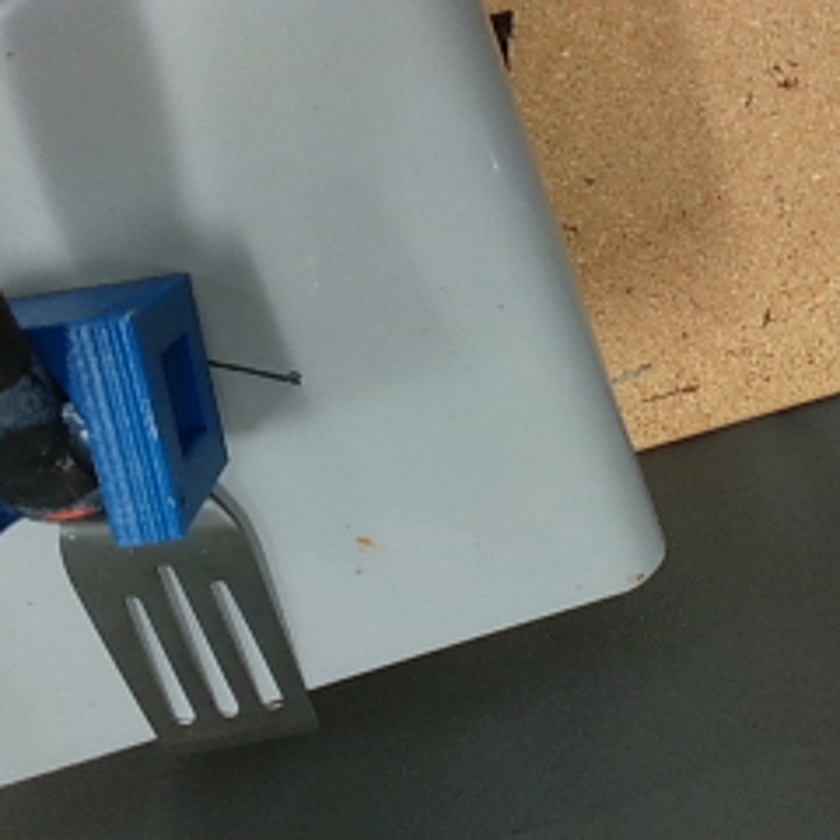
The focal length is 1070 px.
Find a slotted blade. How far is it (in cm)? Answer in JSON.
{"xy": [183, 614], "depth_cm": 25.7}
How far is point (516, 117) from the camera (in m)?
0.208
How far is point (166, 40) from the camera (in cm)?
18.8
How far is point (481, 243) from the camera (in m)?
0.212
